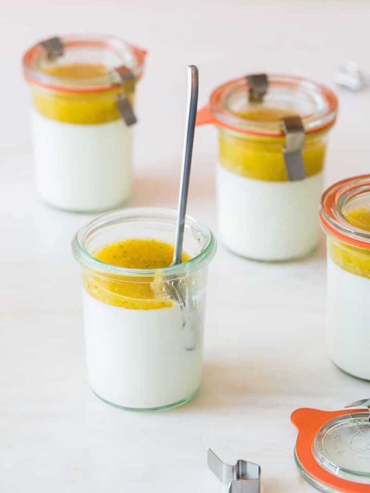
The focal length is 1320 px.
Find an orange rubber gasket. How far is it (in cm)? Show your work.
Location: (218, 95)
Edge pixels: (197, 113), (336, 108)
Apparent size = √((336 − 197)² + (113 − 108)²) = 139 px
True size ≈ 7.9 cm
Distance from the camera = focal length × true size / apparent size = 1320 × 7.9 / 139 = 75.0 cm
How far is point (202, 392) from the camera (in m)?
0.66
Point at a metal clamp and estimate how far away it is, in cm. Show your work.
Location: (293, 147)
Edge pixels: (292, 116), (295, 180)
Apparent size = √((295 − 292)² + (180 − 116)²) = 64 px
True size ≈ 3.5 cm
Distance from the camera = focal length × true size / apparent size = 1320 × 3.5 / 64 = 72.2 cm
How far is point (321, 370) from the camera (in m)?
0.67
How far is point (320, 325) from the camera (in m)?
0.71
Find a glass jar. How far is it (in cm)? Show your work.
Location: (143, 311)
Edge pixels: (140, 208), (146, 408)
Apparent size = √((146 − 140)² + (408 − 208)²) = 200 px
True size ≈ 9.5 cm
Distance from the camera = focal length × true size / apparent size = 1320 × 9.5 / 200 = 62.7 cm
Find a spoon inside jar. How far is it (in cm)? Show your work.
Location: (186, 160)
Edge pixels: (175, 264), (193, 65)
Apparent size = √((193 − 175)² + (264 − 65)²) = 200 px
True size ≈ 9.1 cm
Distance from the camera = focal length × true size / apparent size = 1320 × 9.1 / 200 = 60.1 cm
